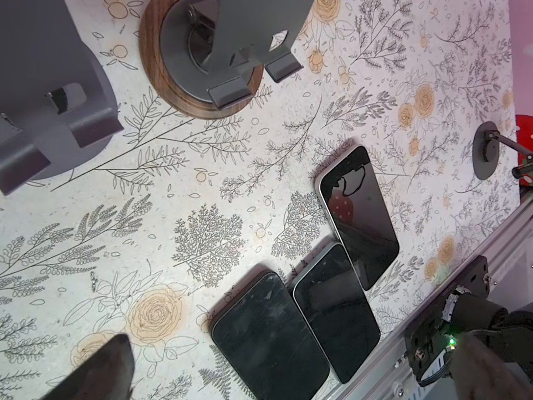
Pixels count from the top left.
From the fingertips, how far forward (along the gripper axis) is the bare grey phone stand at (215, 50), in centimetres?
approximately 11.1 cm
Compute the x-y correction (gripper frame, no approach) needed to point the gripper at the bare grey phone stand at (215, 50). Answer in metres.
left: 0.038 m, up: 0.061 m
